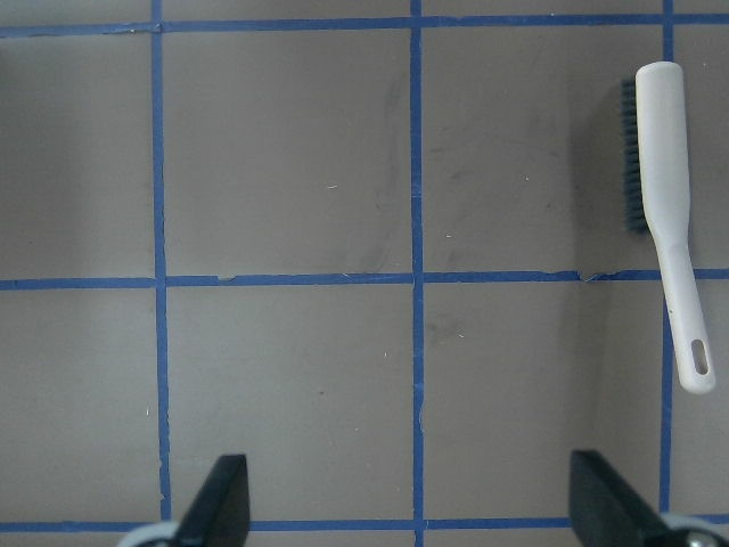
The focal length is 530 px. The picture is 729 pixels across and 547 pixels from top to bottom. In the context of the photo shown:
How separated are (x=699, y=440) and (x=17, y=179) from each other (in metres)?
0.694

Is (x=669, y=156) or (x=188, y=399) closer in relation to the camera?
(x=669, y=156)

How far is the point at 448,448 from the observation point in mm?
506

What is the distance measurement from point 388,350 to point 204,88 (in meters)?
0.300

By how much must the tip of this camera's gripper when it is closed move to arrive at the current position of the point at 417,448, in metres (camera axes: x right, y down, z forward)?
(0.037, 0.108, 0.346)

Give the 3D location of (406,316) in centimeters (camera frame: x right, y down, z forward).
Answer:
(3.8, 3.9, 50.1)

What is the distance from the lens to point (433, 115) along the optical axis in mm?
492

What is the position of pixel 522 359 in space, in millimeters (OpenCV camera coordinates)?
(148, 80, 502)

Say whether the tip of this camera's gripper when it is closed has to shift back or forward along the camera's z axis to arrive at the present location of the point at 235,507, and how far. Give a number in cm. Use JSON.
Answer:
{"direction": "back", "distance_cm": 2.8}

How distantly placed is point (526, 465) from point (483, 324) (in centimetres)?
14.3

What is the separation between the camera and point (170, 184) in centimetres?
49.6

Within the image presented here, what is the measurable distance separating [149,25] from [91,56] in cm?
6.2

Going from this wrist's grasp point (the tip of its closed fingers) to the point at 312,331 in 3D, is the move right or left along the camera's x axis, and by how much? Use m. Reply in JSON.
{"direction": "left", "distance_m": 0.063}

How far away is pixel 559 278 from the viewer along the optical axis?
1.634ft

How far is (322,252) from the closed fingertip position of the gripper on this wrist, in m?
0.351

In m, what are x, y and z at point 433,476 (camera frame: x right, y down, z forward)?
(0.065, 0.193, 0.507)

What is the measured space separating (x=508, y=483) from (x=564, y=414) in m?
0.086

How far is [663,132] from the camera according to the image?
0.436 m

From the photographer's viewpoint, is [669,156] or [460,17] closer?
[669,156]

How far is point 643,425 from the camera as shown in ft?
1.653

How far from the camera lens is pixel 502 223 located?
496 millimetres

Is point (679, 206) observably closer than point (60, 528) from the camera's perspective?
Yes

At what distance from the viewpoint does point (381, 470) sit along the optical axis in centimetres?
50.8

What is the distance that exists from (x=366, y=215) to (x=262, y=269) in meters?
0.110

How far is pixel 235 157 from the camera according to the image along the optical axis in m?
0.495
